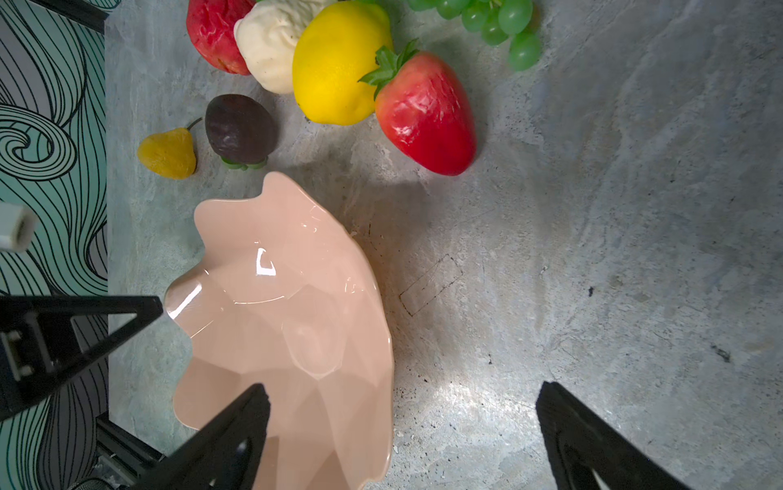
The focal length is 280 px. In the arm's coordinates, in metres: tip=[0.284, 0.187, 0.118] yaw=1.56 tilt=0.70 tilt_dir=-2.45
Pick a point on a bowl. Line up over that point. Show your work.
Bowl: pixel (275, 307)
Where the gripper would land: (476, 324)
Gap right in the image ≈ -0.191 m
Gap up in the image ≈ -0.001 m
Image right, in the arm's axes = (cos(yaw), sin(yaw)) = (cos(1.56), sin(1.56)) = (0.011, 1.000)
Image up, in the arm's axes = (-sin(yaw), cos(yaw)) = (-1.000, 0.011)
Move = gap right * image right + gap up * image up = -0.191 * (0.011, 1.000) + (-0.001) * (-1.000, 0.011) = (-0.001, -0.191) m
New position = tip + move = (0.284, 0.187) + (-0.001, -0.191) = (0.283, -0.004) m
Distance to move = sqrt((-0.001)^2 + (-0.191)^2) = 0.191 m
Lined up before moving (within 0.02 m)? 0.191 >= 0.02, so no
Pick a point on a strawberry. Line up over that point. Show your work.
Strawberry: pixel (422, 108)
Where the gripper would land: (476, 324)
Gap right in the image ≈ -0.019 m
Gap up in the image ≈ 0.129 m
Image right, in the arm's axes = (cos(yaw), sin(yaw)) = (cos(1.56), sin(1.56)) = (0.011, 1.000)
Image up, in the arm's axes = (-sin(yaw), cos(yaw)) = (-1.000, 0.011)
Move = gap right * image right + gap up * image up = -0.019 * (0.011, 1.000) + 0.129 * (-1.000, 0.011) = (-0.129, -0.018) m
New position = tip + move = (0.284, 0.187) + (-0.129, -0.018) = (0.155, 0.169) m
Distance to move = sqrt((-0.129)^2 + (-0.018)^2) = 0.130 m
Lined up before moving (within 0.02 m)? 0.130 >= 0.02, so no
